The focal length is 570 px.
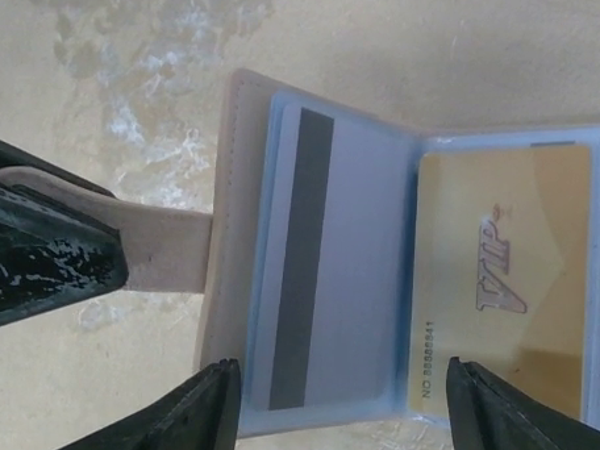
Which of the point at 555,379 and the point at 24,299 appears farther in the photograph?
the point at 555,379

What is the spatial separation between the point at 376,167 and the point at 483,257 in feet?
0.145

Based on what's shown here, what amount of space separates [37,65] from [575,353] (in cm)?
28.7

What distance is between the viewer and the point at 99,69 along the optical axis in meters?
0.287

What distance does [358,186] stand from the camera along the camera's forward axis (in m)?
0.176

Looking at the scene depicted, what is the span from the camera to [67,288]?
0.397 feet

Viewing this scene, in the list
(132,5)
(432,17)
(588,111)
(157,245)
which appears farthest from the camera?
(132,5)

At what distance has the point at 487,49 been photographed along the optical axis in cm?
20.0

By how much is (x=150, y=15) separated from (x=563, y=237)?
211mm

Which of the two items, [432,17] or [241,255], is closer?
[241,255]

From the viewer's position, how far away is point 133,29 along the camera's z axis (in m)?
0.280

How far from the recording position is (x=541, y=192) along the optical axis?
169mm

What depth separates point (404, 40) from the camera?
0.705 ft

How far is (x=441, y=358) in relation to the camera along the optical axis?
0.179 meters

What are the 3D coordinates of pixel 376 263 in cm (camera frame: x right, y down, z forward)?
(2.5, 1.2, 18.2)

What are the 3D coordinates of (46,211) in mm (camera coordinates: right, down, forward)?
(-48, -3, 113)

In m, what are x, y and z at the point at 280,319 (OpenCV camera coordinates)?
(-0.005, 0.026, 0.158)

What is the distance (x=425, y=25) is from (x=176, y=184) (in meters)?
0.124

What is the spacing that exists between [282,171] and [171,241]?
3.6cm

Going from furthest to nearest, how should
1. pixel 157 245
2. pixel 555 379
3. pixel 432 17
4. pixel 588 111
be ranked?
pixel 432 17, pixel 588 111, pixel 555 379, pixel 157 245

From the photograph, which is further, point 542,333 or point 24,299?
point 542,333

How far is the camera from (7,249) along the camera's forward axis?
4.45 inches

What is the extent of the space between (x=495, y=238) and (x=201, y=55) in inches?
6.10
